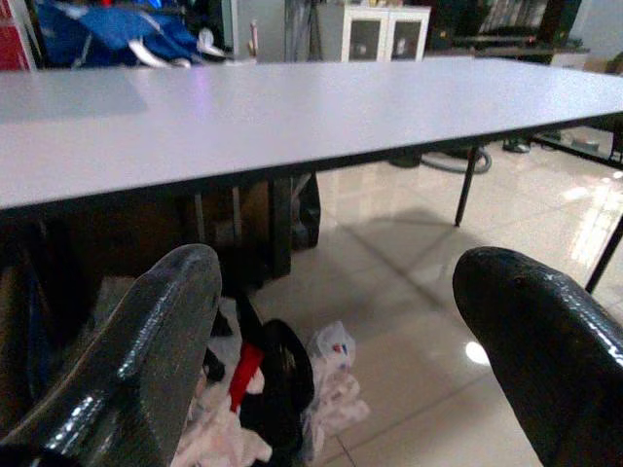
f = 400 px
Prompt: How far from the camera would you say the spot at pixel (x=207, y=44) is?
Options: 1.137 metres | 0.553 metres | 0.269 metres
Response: 1.137 metres

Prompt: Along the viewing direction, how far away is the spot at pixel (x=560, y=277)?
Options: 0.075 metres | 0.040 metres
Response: 0.075 metres

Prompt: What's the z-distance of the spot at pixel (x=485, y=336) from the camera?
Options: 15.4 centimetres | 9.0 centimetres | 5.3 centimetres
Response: 9.0 centimetres

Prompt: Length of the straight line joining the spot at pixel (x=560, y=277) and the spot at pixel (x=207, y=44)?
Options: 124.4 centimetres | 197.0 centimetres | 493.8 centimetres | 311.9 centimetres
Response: 124.4 centimetres

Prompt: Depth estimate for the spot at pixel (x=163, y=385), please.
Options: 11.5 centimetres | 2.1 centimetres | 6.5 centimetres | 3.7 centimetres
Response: 6.5 centimetres

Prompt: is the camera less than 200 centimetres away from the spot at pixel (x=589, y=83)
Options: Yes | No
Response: Yes

